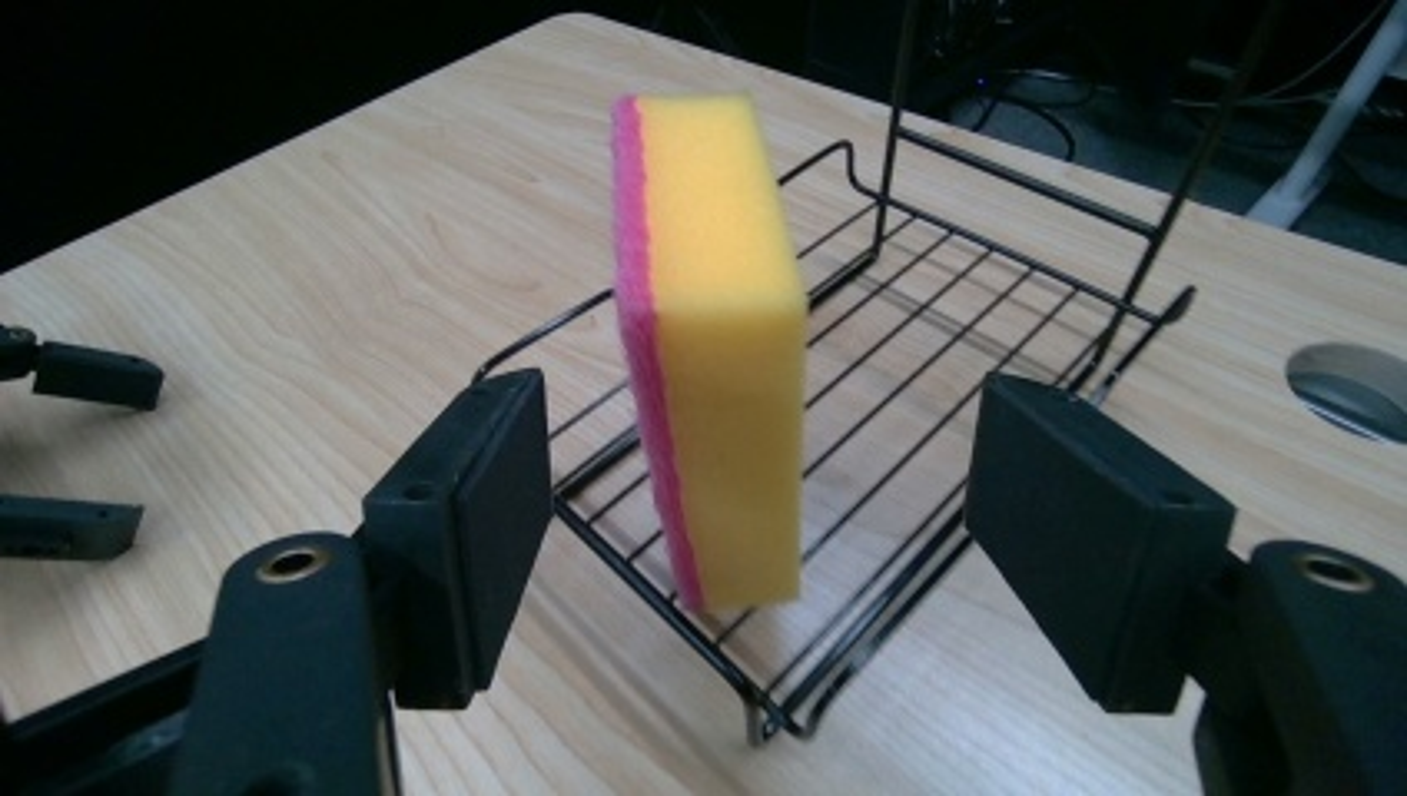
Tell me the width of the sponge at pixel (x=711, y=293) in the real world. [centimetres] around 2.8 cm
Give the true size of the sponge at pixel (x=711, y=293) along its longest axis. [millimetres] around 120 mm
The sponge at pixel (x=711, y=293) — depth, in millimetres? around 110 mm
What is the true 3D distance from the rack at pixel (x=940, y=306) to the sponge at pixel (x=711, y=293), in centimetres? around 22.6 cm
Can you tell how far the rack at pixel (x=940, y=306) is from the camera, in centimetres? around 31.1 cm
